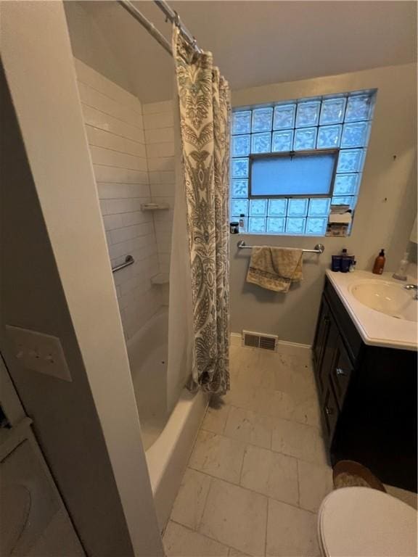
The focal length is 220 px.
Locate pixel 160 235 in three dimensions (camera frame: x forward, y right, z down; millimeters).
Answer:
(2051, -458, -403)

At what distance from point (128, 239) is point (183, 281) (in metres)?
0.87

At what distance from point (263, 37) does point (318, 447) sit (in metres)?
2.45

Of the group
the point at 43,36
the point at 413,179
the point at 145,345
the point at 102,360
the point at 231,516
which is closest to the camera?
the point at 43,36

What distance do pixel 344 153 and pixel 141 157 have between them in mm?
1544

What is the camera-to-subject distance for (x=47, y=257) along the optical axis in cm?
37

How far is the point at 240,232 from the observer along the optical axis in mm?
1909

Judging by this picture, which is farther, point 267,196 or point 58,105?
point 267,196

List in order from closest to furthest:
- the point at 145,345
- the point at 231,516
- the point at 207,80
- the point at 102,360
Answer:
the point at 102,360
the point at 207,80
the point at 231,516
the point at 145,345

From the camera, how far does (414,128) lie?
4.42 ft

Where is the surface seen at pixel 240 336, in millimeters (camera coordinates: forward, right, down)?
(2217, 319, 582)

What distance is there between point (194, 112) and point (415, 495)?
211 cm

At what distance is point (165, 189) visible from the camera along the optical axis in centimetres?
191

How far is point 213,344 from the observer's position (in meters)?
1.24

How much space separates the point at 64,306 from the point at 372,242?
6.33 ft

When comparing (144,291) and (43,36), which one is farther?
(144,291)

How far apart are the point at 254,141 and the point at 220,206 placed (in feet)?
3.22

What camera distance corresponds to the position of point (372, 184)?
1503 mm

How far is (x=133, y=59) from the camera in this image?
1.46m

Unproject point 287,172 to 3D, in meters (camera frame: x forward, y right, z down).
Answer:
(1.71, 0.61, -0.83)

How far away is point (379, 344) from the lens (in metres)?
0.92

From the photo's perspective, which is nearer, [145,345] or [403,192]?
[403,192]

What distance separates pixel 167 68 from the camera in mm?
1480
